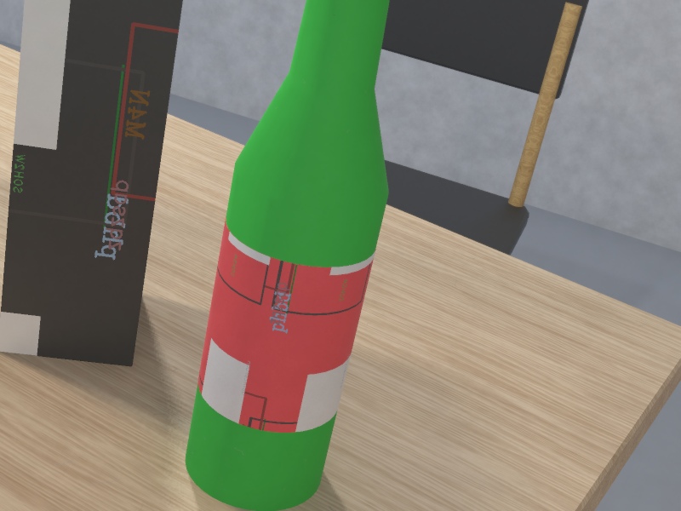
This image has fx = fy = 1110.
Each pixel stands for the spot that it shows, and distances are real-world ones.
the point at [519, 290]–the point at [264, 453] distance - 29.6 cm
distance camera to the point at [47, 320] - 51.8 cm
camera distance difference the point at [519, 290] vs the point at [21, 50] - 23.8 cm
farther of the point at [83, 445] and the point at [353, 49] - the point at [83, 445]
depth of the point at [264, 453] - 44.5 cm
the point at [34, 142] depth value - 47.8 cm
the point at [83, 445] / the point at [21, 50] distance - 16.8 cm
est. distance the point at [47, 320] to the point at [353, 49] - 21.7 cm
